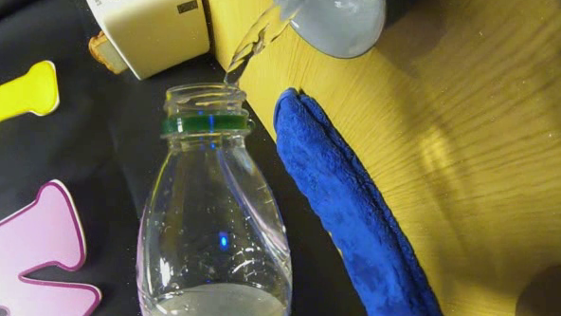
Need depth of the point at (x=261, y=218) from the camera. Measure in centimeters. 9.5 cm from the camera.
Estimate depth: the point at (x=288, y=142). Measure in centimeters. Maybe 40.5 cm.
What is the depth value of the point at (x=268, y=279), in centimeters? About 9.1 cm.
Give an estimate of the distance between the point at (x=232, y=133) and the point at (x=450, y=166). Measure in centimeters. It comes to 14.5 cm.
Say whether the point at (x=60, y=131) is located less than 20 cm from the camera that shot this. No.
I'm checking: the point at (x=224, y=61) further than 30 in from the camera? No.
